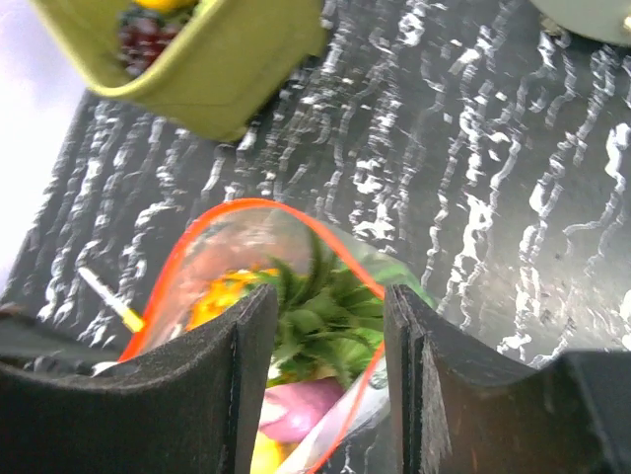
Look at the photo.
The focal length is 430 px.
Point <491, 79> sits four hundred forty-eight millimetres from the camera.
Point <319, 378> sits two hundred seventy-nine millimetres from the camera.
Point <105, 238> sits six hundred sixty-four millimetres from the camera.
